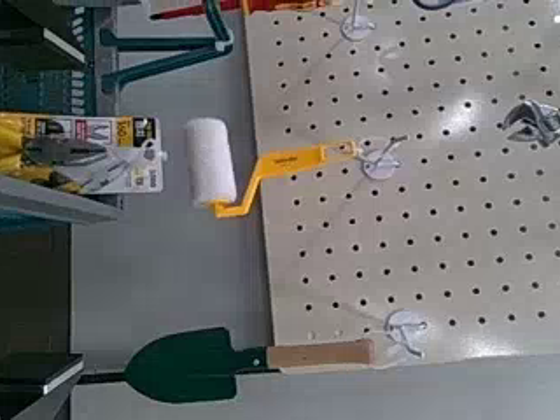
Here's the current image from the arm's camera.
**Question:** Roughly how far is the surface at (42, 284) from the surface at (235, 361) in the actual scene?
[A] 29.3 cm [B] 59.7 cm
**Answer:** [A] 29.3 cm

**Question:** closer one? the surface at (389, 317) / the surface at (146, 352)
[A] the surface at (389, 317) [B] the surface at (146, 352)
**Answer:** [B] the surface at (146, 352)

**Question:** Work out how far the surface at (42, 284) is from the camera's viewpoint.
[A] 45.8 cm [B] 22.5 cm
**Answer:** [A] 45.8 cm

**Question:** Depth reading at the surface at (438, 133)?
[A] 26.4 cm [B] 42.6 cm
**Answer:** [B] 42.6 cm

**Question:** From this vantage point, how far off is the surface at (235, 361)?
[A] 31.8 cm [B] 59.8 cm
**Answer:** [A] 31.8 cm

